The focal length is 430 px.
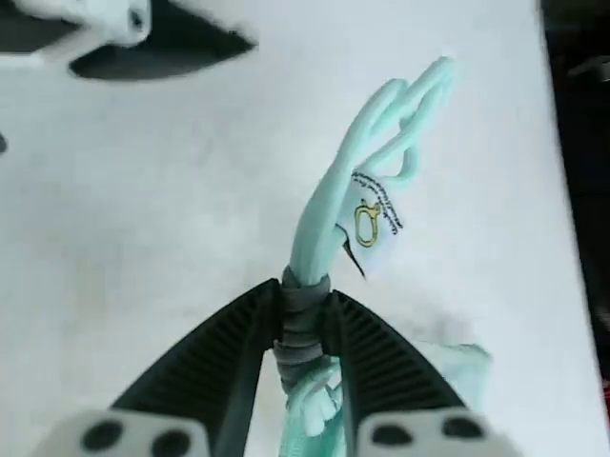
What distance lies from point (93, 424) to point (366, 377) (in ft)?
0.174

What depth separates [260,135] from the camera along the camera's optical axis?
0.827 ft

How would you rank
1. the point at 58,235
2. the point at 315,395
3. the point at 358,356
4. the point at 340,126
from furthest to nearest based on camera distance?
1. the point at 340,126
2. the point at 58,235
3. the point at 315,395
4. the point at 358,356

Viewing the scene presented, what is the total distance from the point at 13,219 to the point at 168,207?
69mm

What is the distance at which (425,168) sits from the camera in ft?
0.985

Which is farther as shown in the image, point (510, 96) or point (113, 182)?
point (510, 96)

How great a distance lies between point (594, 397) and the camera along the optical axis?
0.367 metres

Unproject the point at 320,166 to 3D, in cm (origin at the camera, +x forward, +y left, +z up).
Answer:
(26.9, -0.4, 3.9)

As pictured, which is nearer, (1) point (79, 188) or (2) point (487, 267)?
(1) point (79, 188)

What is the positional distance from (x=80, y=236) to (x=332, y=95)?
0.544 ft

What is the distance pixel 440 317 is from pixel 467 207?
8.3 cm

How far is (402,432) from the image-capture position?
76 millimetres

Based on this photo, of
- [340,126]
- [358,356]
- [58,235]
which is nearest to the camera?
[358,356]

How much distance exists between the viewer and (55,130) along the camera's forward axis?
213mm

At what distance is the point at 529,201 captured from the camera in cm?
34.3

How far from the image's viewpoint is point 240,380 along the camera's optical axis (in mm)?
92

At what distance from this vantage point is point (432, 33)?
31.3cm

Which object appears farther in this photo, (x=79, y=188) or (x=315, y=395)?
(x=79, y=188)

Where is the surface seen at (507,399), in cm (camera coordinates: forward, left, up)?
(32.4, -14.4, -12.8)

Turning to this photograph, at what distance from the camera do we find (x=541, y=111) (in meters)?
0.360

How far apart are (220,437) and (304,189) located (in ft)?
0.644

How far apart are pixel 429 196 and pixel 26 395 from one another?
0.256 m

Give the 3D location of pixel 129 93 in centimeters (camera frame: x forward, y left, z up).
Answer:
(22.8, 9.8, 7.1)
